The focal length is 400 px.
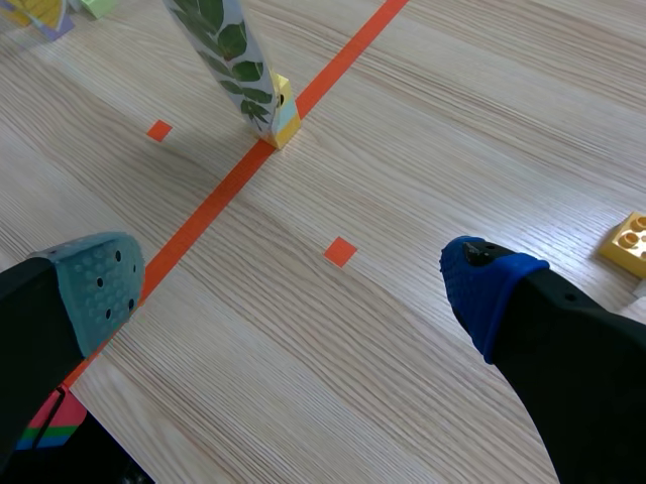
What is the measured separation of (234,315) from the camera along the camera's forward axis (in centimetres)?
30.6

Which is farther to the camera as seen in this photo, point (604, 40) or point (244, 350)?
point (604, 40)

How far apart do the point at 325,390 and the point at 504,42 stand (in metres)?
0.35

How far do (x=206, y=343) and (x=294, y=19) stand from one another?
1.113ft

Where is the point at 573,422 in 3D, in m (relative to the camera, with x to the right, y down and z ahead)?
(0.045, 0.034, 0.072)

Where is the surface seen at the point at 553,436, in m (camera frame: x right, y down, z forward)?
(0.045, 0.039, 0.077)

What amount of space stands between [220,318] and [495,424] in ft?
0.69

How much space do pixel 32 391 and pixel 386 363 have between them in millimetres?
231

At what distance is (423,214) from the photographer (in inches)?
12.56

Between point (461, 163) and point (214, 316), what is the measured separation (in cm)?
23.7

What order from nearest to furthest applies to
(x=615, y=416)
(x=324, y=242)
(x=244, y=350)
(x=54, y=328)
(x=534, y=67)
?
(x=615, y=416) < (x=54, y=328) < (x=244, y=350) < (x=324, y=242) < (x=534, y=67)

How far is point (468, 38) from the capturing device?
0.38 meters

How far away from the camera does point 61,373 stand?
89 mm

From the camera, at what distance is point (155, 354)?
30.2 cm

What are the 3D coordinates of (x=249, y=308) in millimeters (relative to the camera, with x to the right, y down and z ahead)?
(-61, 53, 307)

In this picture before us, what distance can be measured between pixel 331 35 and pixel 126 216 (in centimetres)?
26.8

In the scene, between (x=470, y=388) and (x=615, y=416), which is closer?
(x=615, y=416)

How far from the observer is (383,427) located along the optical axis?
0.27 m

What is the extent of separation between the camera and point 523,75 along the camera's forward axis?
35.8 cm

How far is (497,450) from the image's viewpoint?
0.831 feet

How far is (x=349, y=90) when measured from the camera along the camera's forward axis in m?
0.37

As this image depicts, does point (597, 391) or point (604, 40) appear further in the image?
point (604, 40)

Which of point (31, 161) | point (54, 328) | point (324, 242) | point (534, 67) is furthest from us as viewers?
point (31, 161)
